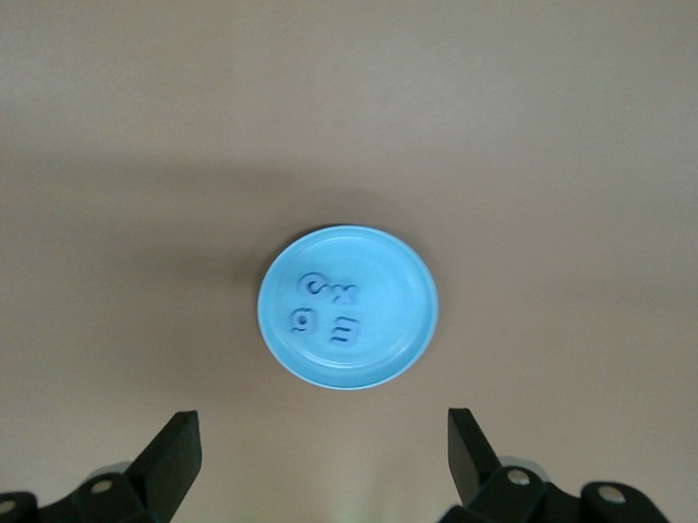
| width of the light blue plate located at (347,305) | 19.9 cm |
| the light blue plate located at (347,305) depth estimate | 48.8 cm |
